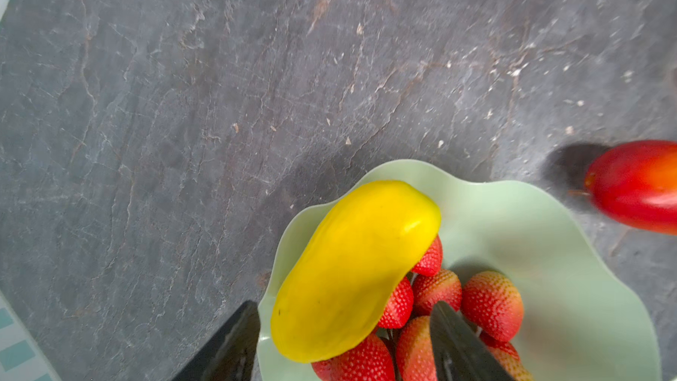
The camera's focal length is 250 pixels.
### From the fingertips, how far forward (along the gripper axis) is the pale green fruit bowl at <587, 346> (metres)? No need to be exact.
Roughly 0.03 m

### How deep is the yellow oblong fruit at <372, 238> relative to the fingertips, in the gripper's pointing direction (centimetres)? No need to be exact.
Roughly 3 cm

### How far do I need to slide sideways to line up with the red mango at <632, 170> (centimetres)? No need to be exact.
Right 17 cm

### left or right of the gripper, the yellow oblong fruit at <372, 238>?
Right

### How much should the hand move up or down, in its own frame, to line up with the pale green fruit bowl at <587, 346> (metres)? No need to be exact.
Down 0.06 m

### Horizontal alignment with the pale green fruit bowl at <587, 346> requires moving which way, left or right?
Right

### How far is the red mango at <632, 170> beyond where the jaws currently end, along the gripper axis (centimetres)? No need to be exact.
Roughly 7 cm

